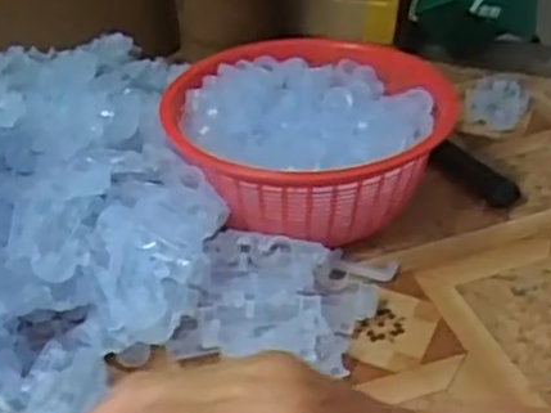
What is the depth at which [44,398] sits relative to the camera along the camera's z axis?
397mm

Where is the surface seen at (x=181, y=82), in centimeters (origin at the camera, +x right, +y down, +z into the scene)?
(-6.8, -8.9, 60.0)

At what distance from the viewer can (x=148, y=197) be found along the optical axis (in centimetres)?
52.7

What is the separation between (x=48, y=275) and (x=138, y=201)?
4.04 inches

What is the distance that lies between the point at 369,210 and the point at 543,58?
336mm

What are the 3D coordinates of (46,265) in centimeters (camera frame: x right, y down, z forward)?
(-12.2, 3.2, 43.1)

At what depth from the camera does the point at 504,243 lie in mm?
565

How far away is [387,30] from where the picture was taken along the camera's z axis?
0.831 metres

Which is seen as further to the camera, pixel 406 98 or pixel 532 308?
pixel 406 98

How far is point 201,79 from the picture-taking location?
62.2 centimetres

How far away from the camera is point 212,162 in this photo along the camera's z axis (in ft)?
1.702

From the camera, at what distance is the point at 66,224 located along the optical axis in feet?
1.615

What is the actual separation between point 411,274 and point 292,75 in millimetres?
185

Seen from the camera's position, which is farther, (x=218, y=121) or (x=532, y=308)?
(x=218, y=121)

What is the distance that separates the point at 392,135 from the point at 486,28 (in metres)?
0.250

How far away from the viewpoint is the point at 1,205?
490 mm

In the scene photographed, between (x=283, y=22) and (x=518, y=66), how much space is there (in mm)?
216

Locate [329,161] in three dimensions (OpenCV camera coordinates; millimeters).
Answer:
(33, -28, 553)

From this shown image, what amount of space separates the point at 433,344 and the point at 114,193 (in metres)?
0.214

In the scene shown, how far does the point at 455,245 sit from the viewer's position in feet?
1.868

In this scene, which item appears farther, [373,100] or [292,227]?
[373,100]
